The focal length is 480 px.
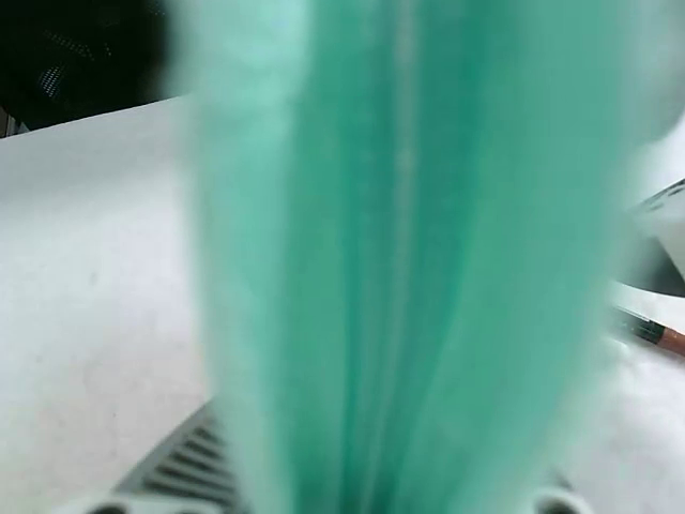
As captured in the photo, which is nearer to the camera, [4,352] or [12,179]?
[4,352]

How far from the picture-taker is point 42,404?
245 millimetres

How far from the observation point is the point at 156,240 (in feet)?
1.025

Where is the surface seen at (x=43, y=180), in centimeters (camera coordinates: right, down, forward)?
(-22.5, -6.0, 36.5)

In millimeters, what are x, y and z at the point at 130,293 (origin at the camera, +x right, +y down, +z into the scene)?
(-125, 20, 286)

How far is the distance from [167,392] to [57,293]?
109mm

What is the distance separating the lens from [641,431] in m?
0.209

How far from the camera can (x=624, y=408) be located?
216mm

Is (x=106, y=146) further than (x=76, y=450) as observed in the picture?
Yes

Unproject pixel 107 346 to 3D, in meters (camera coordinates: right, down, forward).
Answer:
(-0.128, 0.047, 0.264)

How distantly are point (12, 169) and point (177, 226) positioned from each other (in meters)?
0.166

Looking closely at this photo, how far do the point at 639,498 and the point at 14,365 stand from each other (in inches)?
12.09

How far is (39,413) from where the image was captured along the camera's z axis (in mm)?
242

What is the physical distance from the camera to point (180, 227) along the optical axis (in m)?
0.319

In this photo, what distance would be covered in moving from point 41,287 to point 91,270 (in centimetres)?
3.1

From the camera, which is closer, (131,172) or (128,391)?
(128,391)

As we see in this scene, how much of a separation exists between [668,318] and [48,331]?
331mm

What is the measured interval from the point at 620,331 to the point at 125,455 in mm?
246

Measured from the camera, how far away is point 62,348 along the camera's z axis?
266mm

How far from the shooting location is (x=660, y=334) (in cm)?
23.8

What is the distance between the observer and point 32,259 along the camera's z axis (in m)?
0.314
